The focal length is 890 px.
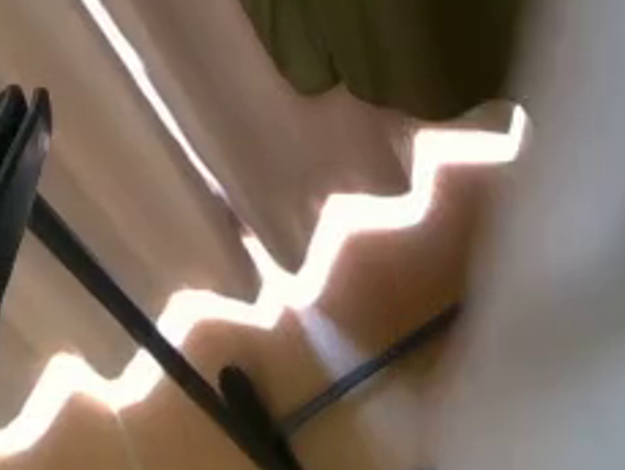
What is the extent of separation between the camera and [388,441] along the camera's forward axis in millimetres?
1079

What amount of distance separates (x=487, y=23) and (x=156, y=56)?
0.360m

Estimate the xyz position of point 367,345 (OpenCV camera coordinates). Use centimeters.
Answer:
(6.9, 13.8, 115.3)

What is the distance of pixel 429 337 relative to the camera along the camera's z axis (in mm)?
1133

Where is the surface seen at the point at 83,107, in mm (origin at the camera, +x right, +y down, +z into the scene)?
(-242, -135, 918)

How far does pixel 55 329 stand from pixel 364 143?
1.556ft

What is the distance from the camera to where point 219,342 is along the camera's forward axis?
120.9 cm

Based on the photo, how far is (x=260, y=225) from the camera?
118.9cm

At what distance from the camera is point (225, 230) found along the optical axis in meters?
1.161

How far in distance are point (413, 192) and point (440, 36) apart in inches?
19.35

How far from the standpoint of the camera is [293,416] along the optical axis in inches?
44.30

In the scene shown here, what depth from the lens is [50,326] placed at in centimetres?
116.5

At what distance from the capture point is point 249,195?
114.1 centimetres

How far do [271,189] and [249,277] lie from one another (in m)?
0.153

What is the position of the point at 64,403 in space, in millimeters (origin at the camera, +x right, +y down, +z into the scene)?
(-350, 232, 1262)

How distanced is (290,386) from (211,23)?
1.577 ft

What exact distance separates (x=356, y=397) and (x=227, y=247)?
258 mm

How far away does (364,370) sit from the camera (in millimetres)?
1134
